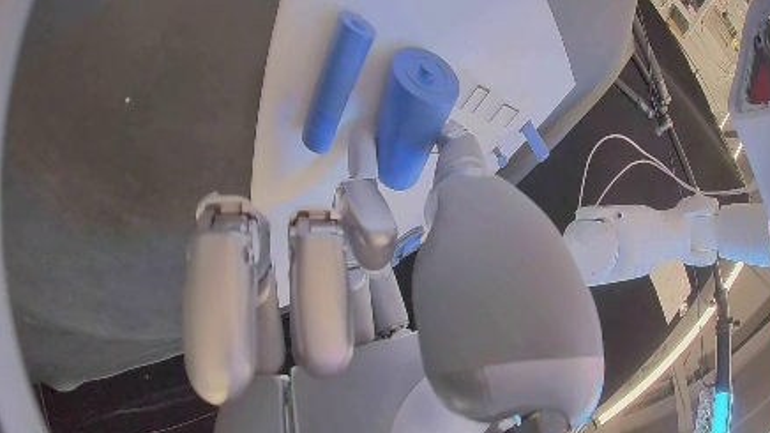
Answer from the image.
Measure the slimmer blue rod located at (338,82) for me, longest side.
50 mm.
